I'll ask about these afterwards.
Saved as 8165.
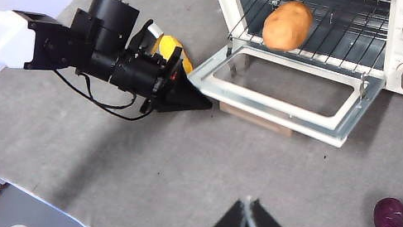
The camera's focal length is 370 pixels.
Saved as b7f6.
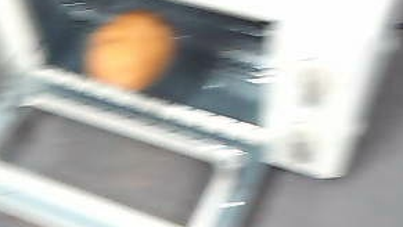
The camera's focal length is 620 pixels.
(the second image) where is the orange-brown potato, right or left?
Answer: left
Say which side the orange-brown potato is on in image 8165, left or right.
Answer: right
